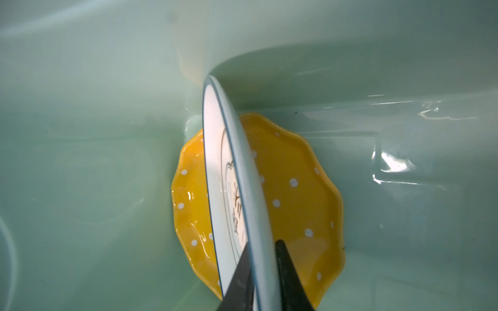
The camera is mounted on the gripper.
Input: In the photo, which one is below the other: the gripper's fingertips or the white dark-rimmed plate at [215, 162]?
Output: The gripper's fingertips.
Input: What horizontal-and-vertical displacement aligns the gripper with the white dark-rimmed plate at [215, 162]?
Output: Left: 1.6 in / up: 0.4 in.
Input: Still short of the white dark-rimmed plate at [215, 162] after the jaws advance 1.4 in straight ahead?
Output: Yes.
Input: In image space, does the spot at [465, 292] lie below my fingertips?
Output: Yes.
